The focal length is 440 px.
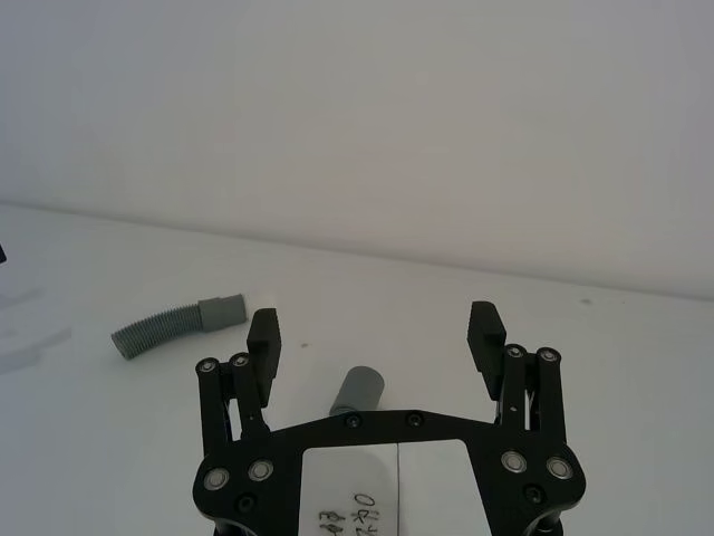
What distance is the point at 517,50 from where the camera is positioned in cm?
35.0

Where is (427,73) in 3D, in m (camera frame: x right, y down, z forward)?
(0.059, -0.167, 0.373)

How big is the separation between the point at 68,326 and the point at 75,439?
0.12 meters

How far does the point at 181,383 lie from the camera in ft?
1.04

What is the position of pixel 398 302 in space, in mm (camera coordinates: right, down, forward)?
(37, 32, 407)

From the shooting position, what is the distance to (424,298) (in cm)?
41.3

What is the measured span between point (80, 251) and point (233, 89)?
23.5 cm

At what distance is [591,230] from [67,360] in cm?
46.3

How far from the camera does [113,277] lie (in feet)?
1.39

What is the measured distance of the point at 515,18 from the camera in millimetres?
339

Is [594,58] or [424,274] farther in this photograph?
[424,274]

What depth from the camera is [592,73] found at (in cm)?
34.6

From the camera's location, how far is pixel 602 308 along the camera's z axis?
0.41 meters

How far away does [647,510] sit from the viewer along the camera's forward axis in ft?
0.83

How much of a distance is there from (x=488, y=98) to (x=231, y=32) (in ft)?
0.78

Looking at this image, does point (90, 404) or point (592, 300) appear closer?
point (90, 404)

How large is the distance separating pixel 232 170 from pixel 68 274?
0.19 metres

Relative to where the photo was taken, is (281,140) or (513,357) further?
(281,140)

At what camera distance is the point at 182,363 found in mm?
331

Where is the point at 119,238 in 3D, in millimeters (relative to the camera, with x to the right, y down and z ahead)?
(-267, -33, 486)

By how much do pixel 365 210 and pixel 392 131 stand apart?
89mm

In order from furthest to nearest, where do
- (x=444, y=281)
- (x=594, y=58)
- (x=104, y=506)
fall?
(x=444, y=281) > (x=594, y=58) > (x=104, y=506)

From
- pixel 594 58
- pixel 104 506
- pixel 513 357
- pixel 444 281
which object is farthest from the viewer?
pixel 444 281
